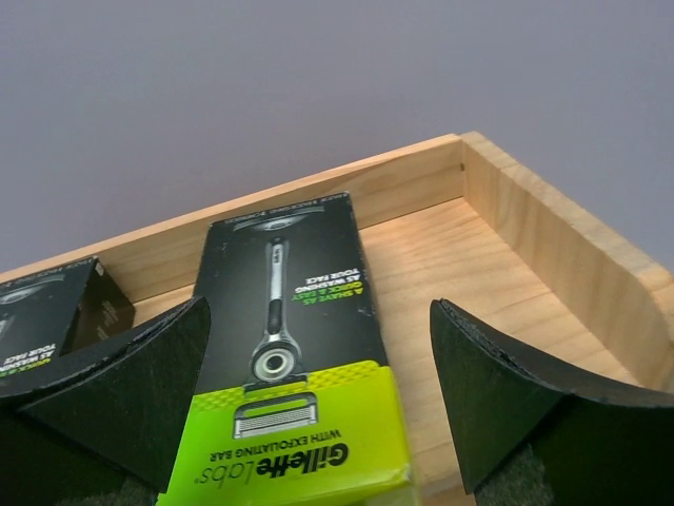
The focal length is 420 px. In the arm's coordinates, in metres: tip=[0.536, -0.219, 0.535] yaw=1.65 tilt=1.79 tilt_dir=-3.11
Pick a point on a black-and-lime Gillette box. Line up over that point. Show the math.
Black-and-lime Gillette box: pixel (296, 422)
Spot straight below the gripper: (339, 369)
Offset right in the image ≈ -0.017 m
Offset up in the image ≈ -0.022 m
Image right, in the arm's axes = (cos(yaw), sin(yaw)) = (cos(1.65), sin(1.65)) = (-0.079, 0.997)
Image up, in the arm's axes = (-sin(yaw), cos(yaw)) = (-0.997, -0.079)
Move = offset right · image right + offset up · image up = -0.017 · (-0.079, 0.997) + (-0.022) · (-0.997, -0.079) = (0.023, -0.015) m
Target = tip + move = (0.536, -0.219) + (0.023, -0.015) = (0.559, -0.234) m
Length of the move = √(0.023² + (-0.015)²) = 0.027 m
Lined up before the move (within 0.02 m)? 0.027 ≥ 0.02, so no
